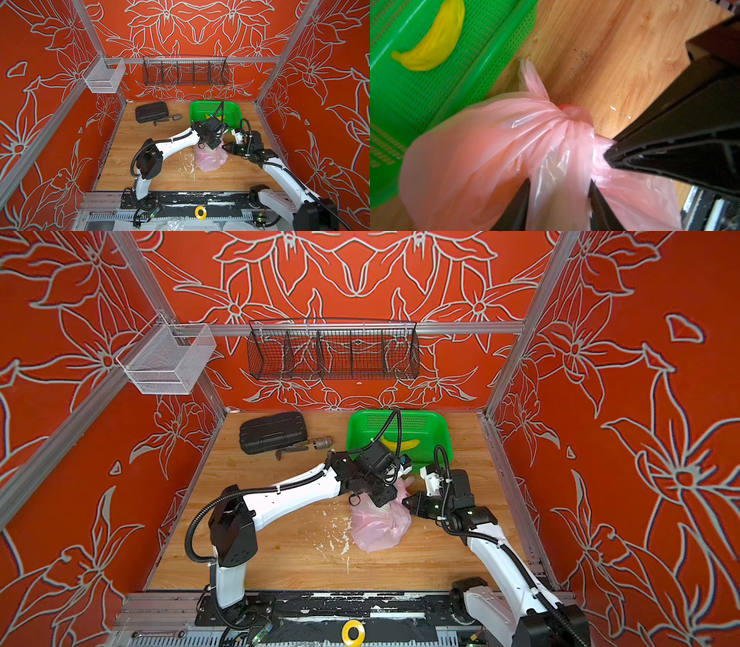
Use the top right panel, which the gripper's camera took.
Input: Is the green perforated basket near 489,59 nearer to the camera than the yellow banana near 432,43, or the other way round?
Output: green perforated basket
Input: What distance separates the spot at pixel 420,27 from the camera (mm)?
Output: 247
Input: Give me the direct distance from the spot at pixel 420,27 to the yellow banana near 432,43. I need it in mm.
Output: 82
